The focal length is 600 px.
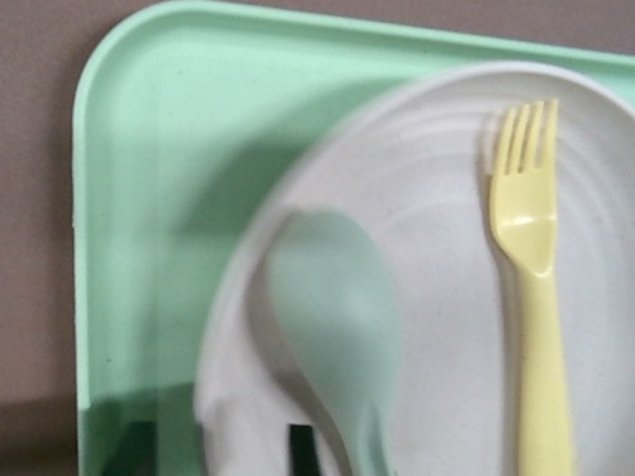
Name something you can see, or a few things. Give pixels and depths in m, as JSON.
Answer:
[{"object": "light green tray", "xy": [144, 187], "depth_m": 0.165}, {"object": "off-white plate", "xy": [620, 279], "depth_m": 0.251}, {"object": "pale yellow fork", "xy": [537, 326], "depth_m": 0.223}, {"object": "grey-green spoon", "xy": [337, 311], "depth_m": 0.171}]

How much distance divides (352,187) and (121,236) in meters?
0.070

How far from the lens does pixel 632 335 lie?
25.6 cm

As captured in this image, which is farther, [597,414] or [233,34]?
[597,414]

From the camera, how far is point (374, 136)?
7.26 inches

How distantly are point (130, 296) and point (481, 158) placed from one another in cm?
12.2

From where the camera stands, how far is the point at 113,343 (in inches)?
6.56

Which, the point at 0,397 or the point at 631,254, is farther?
the point at 631,254

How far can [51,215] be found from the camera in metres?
0.160

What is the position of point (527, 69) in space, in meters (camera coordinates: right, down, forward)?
(0.066, -0.054, 0.198)

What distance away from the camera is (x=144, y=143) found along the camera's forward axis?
0.164 m

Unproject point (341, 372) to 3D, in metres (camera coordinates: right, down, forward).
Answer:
(0.007, 0.039, 0.174)

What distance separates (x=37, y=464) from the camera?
16.6cm

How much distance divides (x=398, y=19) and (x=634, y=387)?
7.10 inches

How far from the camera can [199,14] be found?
0.163 metres

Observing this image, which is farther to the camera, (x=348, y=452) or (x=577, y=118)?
(x=577, y=118)

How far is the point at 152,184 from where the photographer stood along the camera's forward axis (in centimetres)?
16.6

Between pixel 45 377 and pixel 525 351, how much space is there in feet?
0.548
